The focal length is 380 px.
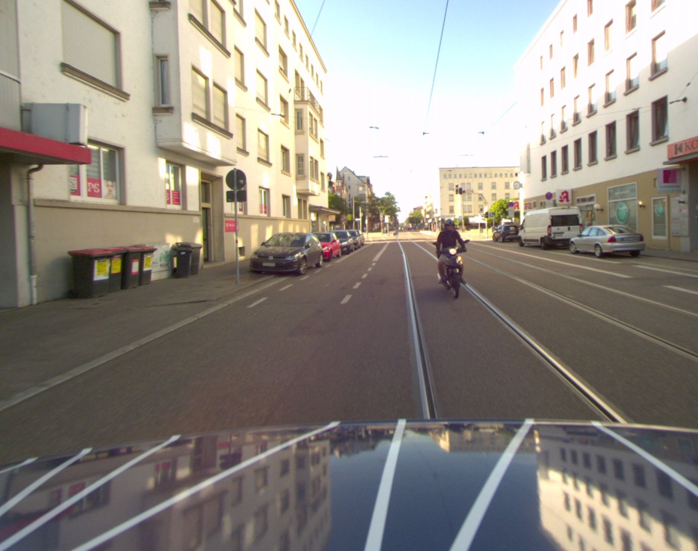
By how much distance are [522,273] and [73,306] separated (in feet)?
39.5

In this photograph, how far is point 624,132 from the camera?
1807cm

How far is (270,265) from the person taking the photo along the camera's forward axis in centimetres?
1271

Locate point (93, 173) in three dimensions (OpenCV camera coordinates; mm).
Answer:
(-6687, -2784, 10927)

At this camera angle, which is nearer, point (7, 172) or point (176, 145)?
point (7, 172)

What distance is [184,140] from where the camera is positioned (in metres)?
12.2

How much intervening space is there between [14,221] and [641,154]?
23.6 meters

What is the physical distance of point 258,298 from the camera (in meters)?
10.1

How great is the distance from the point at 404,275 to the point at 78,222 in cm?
883

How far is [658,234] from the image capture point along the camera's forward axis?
1642 centimetres

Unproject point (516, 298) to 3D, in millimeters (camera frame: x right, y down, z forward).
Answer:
(3749, 515, 8025)

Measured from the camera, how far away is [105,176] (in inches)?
438

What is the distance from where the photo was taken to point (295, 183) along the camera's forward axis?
2698 cm

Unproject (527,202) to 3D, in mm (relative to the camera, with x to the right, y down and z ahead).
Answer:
(17754, -7091, 34532)

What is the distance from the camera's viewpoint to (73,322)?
310 inches

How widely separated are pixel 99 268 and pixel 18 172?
7.69 feet

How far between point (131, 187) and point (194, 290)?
3.49m

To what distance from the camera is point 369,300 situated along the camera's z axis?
8.77 m

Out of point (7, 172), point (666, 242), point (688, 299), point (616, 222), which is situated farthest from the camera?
point (616, 222)

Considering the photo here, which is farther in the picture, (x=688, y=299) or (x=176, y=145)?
(x=176, y=145)

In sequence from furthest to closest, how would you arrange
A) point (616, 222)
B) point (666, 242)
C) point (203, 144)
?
point (616, 222)
point (666, 242)
point (203, 144)

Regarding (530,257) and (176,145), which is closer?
(176,145)

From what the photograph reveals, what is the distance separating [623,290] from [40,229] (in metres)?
13.1
